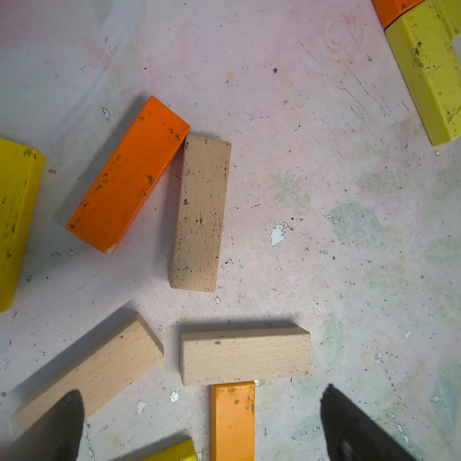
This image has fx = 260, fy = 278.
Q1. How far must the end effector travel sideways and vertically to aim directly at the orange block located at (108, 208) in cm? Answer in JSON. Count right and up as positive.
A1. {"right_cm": -5.4, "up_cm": 3.8}

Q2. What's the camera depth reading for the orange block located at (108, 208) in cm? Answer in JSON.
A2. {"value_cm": 15.1}

